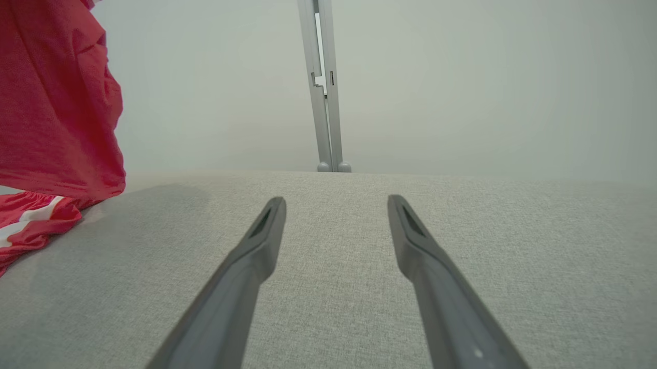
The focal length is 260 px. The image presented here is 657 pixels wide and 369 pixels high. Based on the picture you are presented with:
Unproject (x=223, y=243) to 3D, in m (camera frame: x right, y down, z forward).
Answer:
(-0.122, 0.069, 0.299)

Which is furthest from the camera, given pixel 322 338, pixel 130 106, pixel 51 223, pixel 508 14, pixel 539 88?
pixel 130 106

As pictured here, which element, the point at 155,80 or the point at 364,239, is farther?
the point at 155,80

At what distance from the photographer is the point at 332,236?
0.29 m

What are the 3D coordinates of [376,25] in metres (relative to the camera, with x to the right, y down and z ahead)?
(0.113, -0.371, 0.589)

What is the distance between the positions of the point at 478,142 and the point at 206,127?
0.81 m

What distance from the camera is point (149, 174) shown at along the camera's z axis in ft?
1.73

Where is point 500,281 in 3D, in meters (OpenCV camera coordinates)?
(0.152, 0.086, 0.223)

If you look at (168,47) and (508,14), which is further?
(168,47)

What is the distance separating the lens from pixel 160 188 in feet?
1.48

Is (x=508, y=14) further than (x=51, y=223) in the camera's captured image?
Yes

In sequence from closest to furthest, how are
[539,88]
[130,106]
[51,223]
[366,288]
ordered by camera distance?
[366,288]
[51,223]
[539,88]
[130,106]

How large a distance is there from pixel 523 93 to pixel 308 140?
0.56 m

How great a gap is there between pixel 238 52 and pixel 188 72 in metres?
0.18

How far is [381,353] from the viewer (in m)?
0.18

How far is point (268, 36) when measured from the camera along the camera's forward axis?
65.0 cm

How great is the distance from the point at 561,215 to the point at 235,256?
14.79 inches

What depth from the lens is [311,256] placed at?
268 millimetres

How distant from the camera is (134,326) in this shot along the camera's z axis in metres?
0.22

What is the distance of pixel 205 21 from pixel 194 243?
25.18 inches

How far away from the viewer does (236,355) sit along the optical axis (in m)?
0.06

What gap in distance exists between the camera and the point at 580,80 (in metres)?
0.56

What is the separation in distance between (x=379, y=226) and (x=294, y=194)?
144 millimetres
